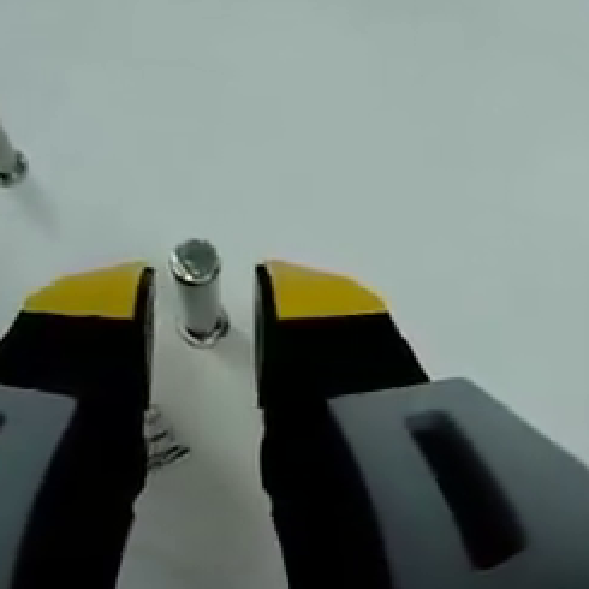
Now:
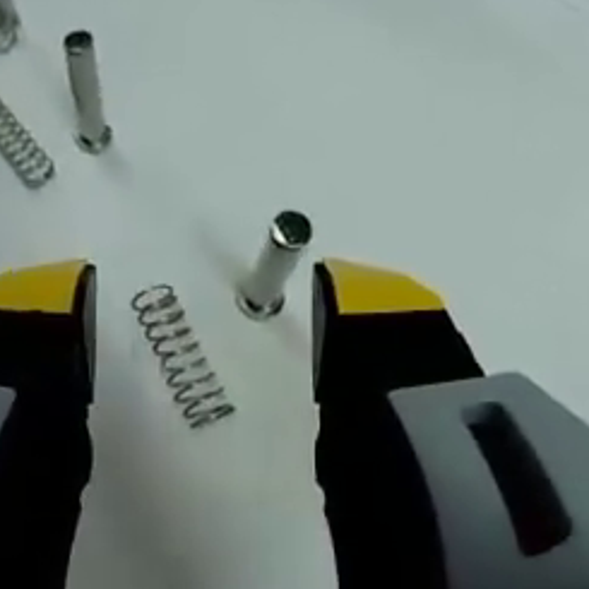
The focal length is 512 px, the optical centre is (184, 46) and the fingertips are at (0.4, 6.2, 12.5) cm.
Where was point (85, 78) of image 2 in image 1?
out of view
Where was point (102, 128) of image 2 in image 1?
[14, 159]
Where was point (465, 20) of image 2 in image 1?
out of view
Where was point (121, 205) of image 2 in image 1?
[45, 241]
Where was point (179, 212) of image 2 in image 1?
[104, 241]
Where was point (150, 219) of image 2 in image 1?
[76, 253]
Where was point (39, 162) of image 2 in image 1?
out of view
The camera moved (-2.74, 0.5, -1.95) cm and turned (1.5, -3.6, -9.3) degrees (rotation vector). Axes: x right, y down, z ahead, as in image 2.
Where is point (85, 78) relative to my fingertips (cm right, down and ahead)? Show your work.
Match in image 1: out of view, so can't triangulate
Depth ~ 19.6 cm
Right of the camera = (x - centre x) * depth / focal length = (85 - 184) * 19.6 / 512 = -3.8 cm
Down from the camera = (y - centre y) * depth / focal length = (78 - 46) * 19.6 / 512 = 1.2 cm
Offset = (right, down, depth) - fingertips = (-3.8, 1.2, 19.6) - (0.4, 6.2, 12.5) = (-4.2, -5.0, 7.1) cm
Is that point where the fingertips would close? no
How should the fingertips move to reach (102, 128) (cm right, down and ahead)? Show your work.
Match in image 1: (14, 159)
Lens distortion: too large to triangulate
Depth ~ 21.8 cm
Right of the camera = (x - centre x) * depth / focal length = (102 - 184) * 21.8 / 512 = -3.5 cm
Down from the camera = (y - centre y) * depth / focal length = (128 - 46) * 21.8 / 512 = 3.5 cm
Offset = (right, down, depth) - fingertips = (-3.5, 3.5, 21.8) - (0.4, 6.2, 12.5) = (-3.9, -2.7, 9.3) cm
Is that point where the fingertips would close? no
